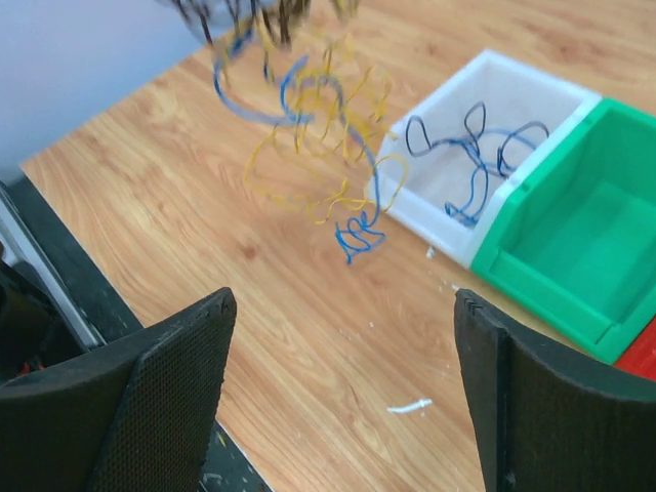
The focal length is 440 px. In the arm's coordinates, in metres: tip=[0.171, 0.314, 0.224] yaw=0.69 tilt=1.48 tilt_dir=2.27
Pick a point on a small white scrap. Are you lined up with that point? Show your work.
Small white scrap: at (411, 407)
Where the gripper would land if lowered straight down: (395, 436)
Gap right in the image ≈ 0.014 m
Gap up in the image ≈ 0.020 m
Image right, in the arm's axes = (cos(yaw), sin(yaw)) = (cos(0.69), sin(0.69)) = (0.771, 0.637)
Image up, in the arm's axes = (-sin(yaw), cos(yaw)) = (-0.637, 0.771)
Move = gap right × image right + gap up × image up = 0.014 × (0.771, 0.637) + 0.020 × (-0.637, 0.771) = (-0.002, 0.024) m
Goal = tip + move = (0.171, 0.314) + (-0.002, 0.024) = (0.169, 0.338) m
Length of the move = √((-0.002)² + 0.024²) = 0.024 m
Lined up (within 0.02 m)? 0.024 ≥ 0.02, so no
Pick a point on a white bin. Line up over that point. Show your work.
White bin: at (424, 220)
Where the gripper would land if lowered straight down: (395, 436)
Gap right in the image ≈ 0.036 m
Gap up in the image ≈ 0.162 m
Image right, in the arm's axes = (cos(yaw), sin(yaw)) = (cos(0.69), sin(0.69)) = (0.771, 0.637)
Image up, in the arm's axes = (-sin(yaw), cos(yaw)) = (-0.637, 0.771)
Move = gap right × image right + gap up × image up = 0.036 × (0.771, 0.637) + 0.162 × (-0.637, 0.771) = (-0.075, 0.148) m
Goal = tip + move = (0.171, 0.314) + (-0.075, 0.148) = (0.096, 0.462) m
Length of the move = √((-0.075)² + 0.148²) = 0.166 m
Lined up to begin with (within 0.02 m)? 0.166 ≥ 0.02, so no
